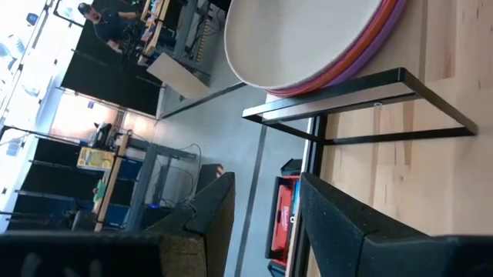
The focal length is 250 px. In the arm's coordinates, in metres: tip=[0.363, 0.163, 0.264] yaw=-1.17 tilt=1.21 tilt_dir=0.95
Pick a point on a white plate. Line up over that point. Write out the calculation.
White plate: pixel (288, 35)
Spot straight below the gripper: (487, 247)
Gap right in the picture ≈ -0.043 m
Gap up in the picture ≈ 0.226 m
Picture right, in the arm's axes = (cos(yaw), sin(yaw)) = (cos(-1.17), sin(-1.17)) = (0.390, -0.921)
Picture up, in the arm's axes = (-sin(yaw), cos(yaw)) = (0.921, 0.390)
Move = gap right × picture right + gap up × picture up = -0.043 × (0.390, -0.921) + 0.226 × (0.921, 0.390) = (0.191, 0.128) m
Goal = tip + move = (0.363, 0.163) + (0.191, 0.128) = (0.554, 0.291) m
Length of the move = √(0.191² + 0.128²) = 0.230 m
Already lined up (within 0.02 m)? 0.230 ≥ 0.02, so no
